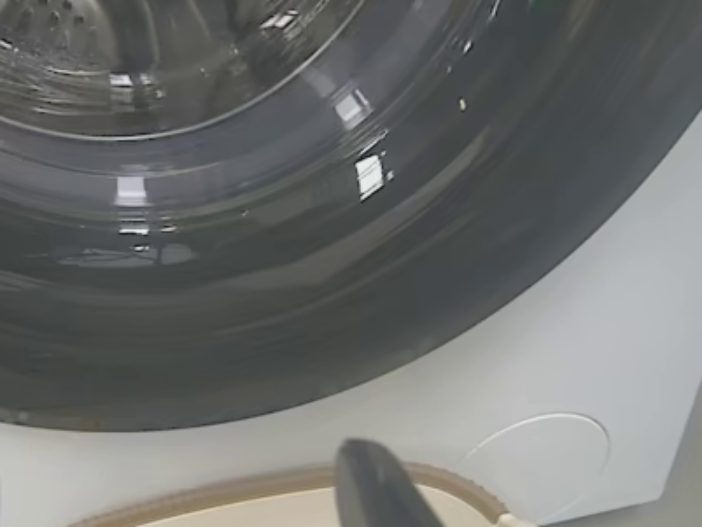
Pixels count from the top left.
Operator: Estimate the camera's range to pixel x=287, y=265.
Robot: 38.0 centimetres
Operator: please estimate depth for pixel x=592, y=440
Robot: 55.3 centimetres
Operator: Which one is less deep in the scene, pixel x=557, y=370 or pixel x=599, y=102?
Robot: pixel x=599, y=102
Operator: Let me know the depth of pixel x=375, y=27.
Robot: 39.5 centimetres
